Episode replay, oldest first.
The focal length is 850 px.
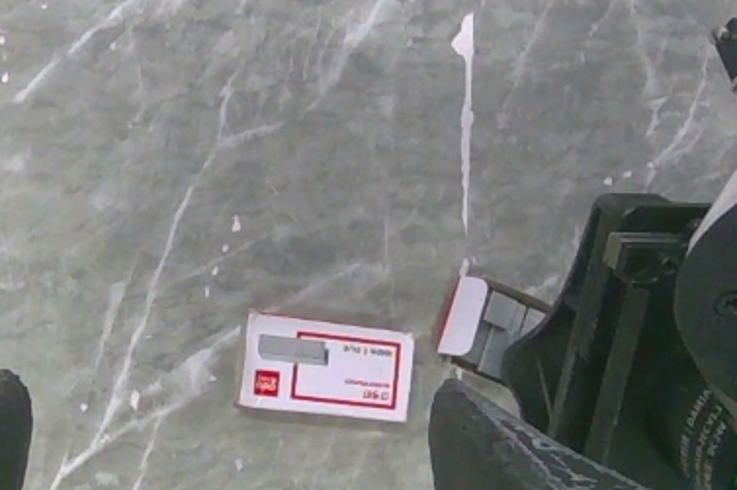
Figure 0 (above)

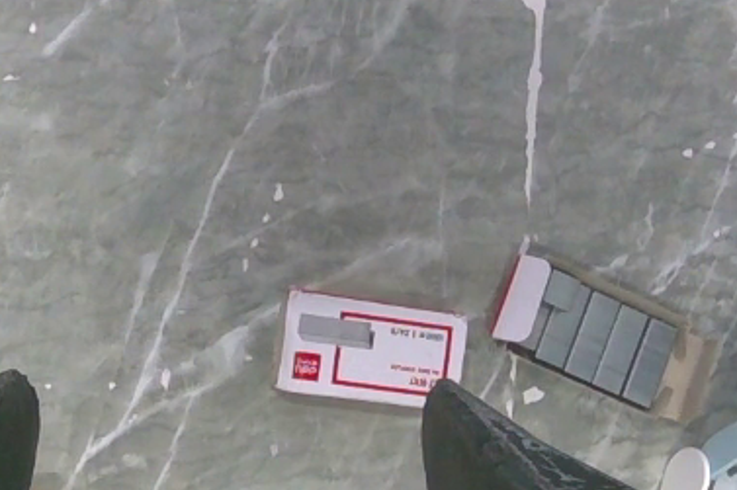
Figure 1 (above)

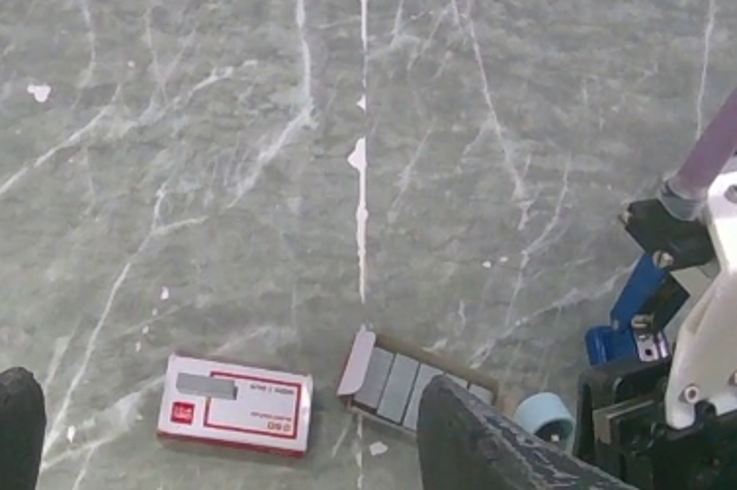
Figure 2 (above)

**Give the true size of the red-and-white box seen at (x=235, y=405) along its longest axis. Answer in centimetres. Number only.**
6.9

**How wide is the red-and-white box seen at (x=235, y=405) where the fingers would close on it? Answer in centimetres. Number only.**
3.7

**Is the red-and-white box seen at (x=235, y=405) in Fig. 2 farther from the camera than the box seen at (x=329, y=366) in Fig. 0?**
yep

